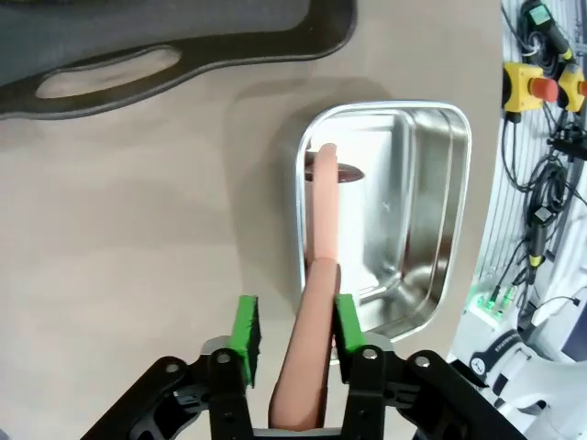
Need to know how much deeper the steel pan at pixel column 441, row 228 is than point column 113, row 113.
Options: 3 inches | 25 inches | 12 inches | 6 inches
3 inches
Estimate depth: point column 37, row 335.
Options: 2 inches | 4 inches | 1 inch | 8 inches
8 inches
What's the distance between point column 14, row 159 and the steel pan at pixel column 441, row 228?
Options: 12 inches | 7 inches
12 inches
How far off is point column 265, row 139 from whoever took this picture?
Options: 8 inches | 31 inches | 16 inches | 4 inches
8 inches
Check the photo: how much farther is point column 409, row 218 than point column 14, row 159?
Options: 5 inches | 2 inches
5 inches
